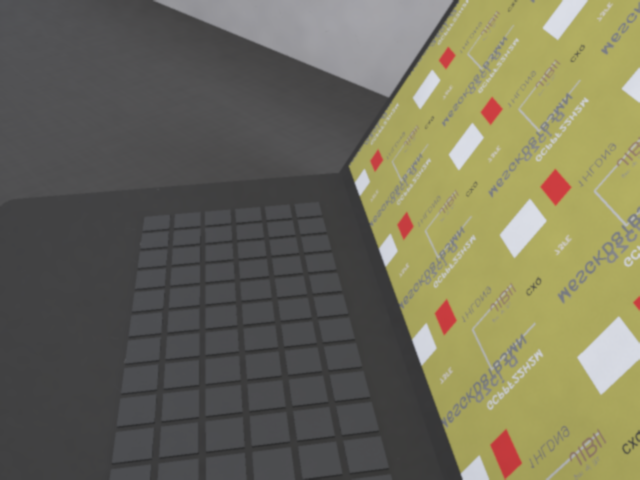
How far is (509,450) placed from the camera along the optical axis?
0.803ft

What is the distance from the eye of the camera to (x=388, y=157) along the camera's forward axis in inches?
16.40

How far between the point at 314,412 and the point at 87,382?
0.352ft

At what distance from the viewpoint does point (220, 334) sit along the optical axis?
0.339 metres

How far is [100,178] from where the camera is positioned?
0.497 metres

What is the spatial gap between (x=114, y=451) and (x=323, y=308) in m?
0.125

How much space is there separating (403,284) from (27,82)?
476 mm

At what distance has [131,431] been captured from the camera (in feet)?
0.953

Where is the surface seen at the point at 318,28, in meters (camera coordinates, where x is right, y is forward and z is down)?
(-0.001, 0.649, -0.202)

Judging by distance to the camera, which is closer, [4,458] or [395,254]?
[4,458]

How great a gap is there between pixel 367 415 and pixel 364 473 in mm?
29

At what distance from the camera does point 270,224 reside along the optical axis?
0.420 m

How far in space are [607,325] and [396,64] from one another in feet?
1.326

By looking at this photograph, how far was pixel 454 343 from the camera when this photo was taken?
29.5 cm

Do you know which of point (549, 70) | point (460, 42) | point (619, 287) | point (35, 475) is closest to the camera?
point (619, 287)

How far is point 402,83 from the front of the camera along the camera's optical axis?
0.439m

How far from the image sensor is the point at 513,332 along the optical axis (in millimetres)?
265

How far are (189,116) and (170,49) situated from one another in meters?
0.176

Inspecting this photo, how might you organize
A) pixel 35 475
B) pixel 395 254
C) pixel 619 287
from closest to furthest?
pixel 619 287 → pixel 35 475 → pixel 395 254

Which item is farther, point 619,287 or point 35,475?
point 35,475

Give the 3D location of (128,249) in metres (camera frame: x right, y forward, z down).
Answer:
(-0.113, 0.402, 0.006)

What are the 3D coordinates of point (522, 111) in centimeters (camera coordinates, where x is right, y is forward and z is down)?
(9.3, 31.3, -5.9)

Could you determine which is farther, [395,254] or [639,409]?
[395,254]
